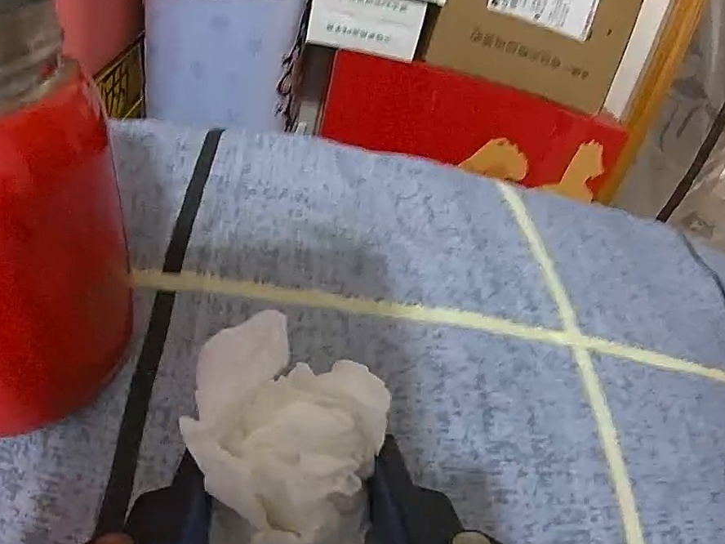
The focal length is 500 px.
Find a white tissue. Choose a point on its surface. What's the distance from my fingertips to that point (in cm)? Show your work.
Where the fingertips would meet: pixel (293, 449), depth ≈ 13.1 cm
White tissue: pixel (284, 449), depth ≈ 10.3 cm
Ahead = object depth - fingertip depth = 10.3 - 13.1 = -2.8 cm
Right of the fingertips ≈ -0.2 cm
Down from the fingertips ≈ -0.7 cm
Straight-line distance = √(ahead² + right² + down²) = √((-2.8)² + (-0.2)² + (-0.7)²) = 2.9 cm
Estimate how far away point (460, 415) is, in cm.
14.7
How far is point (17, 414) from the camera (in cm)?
11.2
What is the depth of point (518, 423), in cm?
14.8
